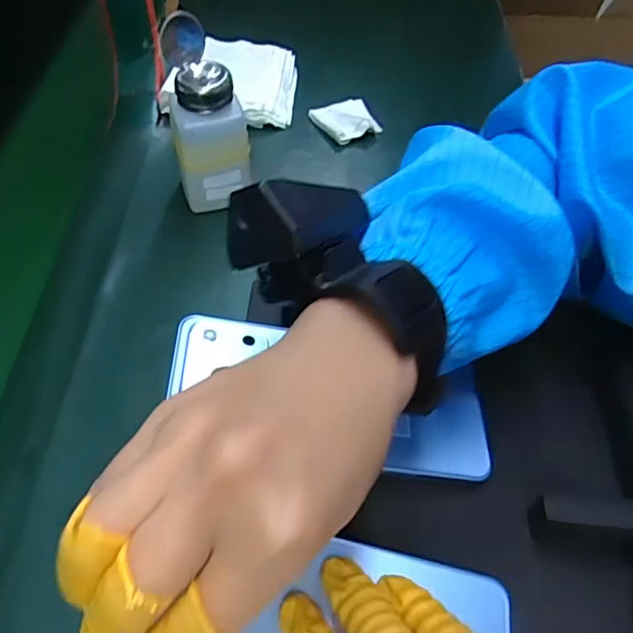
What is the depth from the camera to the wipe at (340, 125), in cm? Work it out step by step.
Opposite edges: (307, 113), (382, 131)
True size parallel to the image plane: about 7.1 cm
Size in the image = sqrt((382 - 307)^2 + (131 - 113)^2) = 77 px
Focal length: about 590 px
Distance from the camera = focal length * true size / size in the image = 590 * 7.1 / 77 = 54.4 cm
